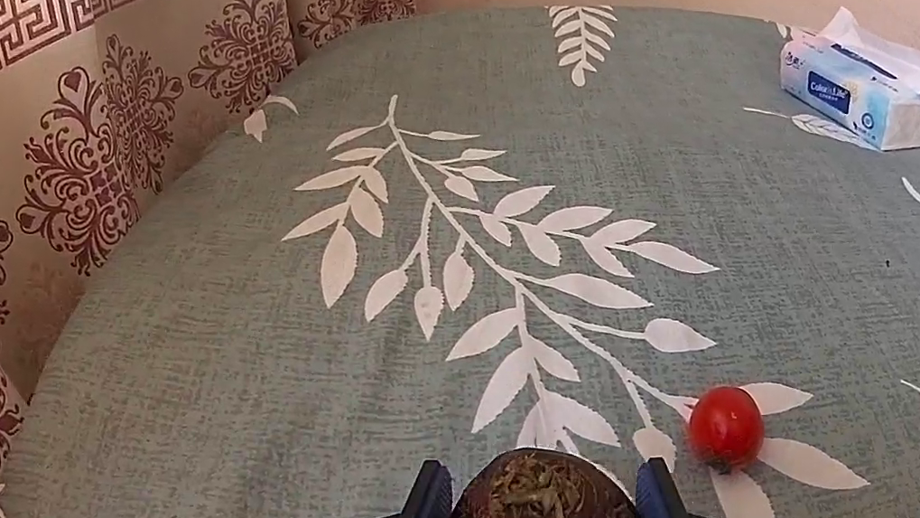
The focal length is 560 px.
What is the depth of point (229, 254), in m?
0.242
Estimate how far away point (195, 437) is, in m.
0.170
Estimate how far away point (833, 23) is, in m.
0.391
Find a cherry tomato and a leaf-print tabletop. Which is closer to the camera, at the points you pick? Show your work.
Cherry tomato: pixel (726, 424), depth ~ 16.6 cm
Leaf-print tabletop: pixel (459, 115), depth ~ 36.2 cm
Depths: 16.6 < 36.2
Closer: cherry tomato
